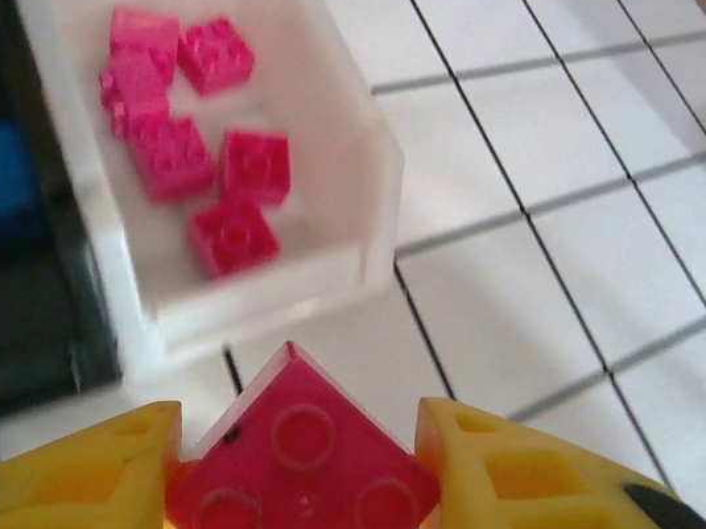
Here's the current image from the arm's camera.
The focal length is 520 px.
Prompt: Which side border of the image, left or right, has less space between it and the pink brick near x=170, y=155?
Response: left

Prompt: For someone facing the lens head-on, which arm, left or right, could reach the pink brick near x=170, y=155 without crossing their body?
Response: right

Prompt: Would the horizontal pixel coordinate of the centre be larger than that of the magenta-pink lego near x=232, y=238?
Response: yes

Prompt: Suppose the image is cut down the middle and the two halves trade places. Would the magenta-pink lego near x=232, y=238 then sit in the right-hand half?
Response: yes

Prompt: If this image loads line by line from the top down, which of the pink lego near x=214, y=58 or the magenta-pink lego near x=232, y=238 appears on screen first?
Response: the pink lego

